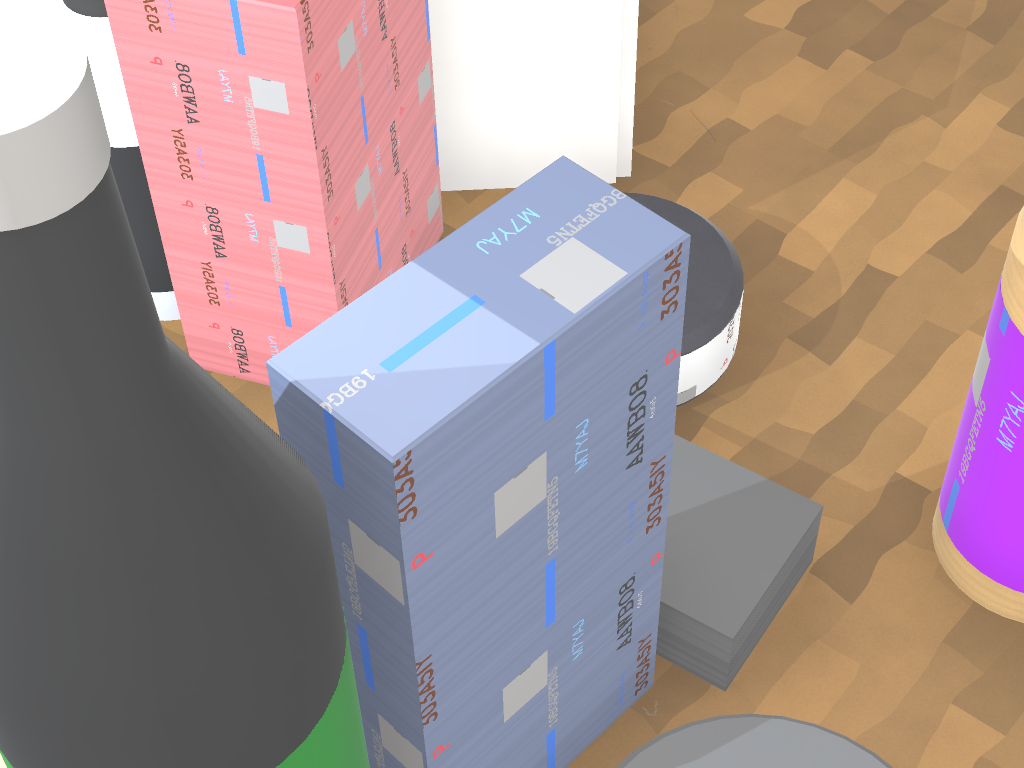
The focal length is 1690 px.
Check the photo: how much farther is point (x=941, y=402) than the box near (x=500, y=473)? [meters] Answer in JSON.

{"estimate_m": 0.222}

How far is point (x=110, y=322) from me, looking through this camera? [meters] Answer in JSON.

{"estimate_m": 0.265}

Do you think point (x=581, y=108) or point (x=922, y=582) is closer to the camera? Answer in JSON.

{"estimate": "point (x=922, y=582)"}

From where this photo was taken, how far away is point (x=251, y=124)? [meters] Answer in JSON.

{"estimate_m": 0.506}

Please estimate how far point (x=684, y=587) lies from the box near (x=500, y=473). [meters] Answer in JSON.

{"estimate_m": 0.153}

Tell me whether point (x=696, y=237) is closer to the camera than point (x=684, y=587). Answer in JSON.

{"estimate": false}

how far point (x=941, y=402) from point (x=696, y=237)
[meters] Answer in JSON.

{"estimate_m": 0.103}

